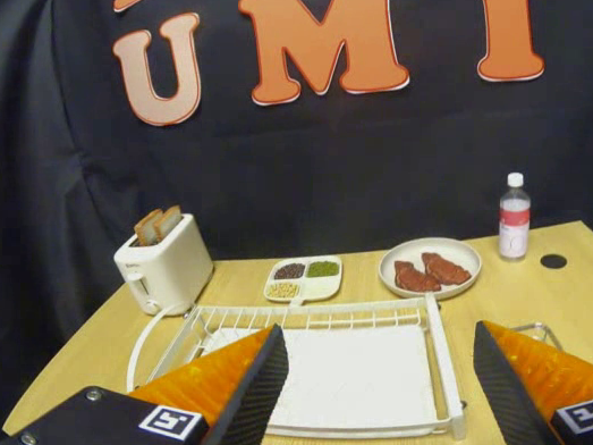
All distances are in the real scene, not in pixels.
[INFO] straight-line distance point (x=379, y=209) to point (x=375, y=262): 0.149 m
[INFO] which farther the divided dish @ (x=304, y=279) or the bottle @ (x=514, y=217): the divided dish
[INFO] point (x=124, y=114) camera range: 0.856 m
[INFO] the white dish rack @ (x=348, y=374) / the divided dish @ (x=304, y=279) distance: 0.276 m
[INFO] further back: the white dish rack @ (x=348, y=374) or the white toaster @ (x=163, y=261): the white toaster
